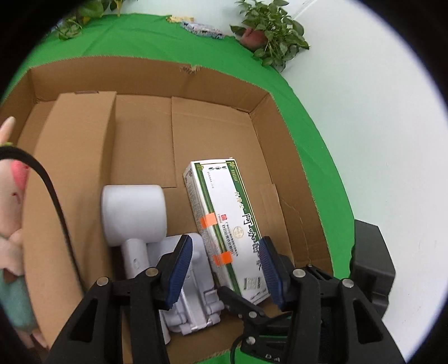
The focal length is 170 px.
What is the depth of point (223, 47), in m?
0.591
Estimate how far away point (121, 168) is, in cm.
20.7
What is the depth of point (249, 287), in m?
0.188
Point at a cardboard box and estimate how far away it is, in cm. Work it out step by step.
Location: (224, 217)
Edges: (203, 240), (256, 222)
Size in pixels = √((256 - 203)² + (240 - 222)²) = 56 px
Physical size ≈ 7.2 cm
Depth = focal length × physical size / size in pixels = 170 × 7.2 / 56 = 21.9 cm
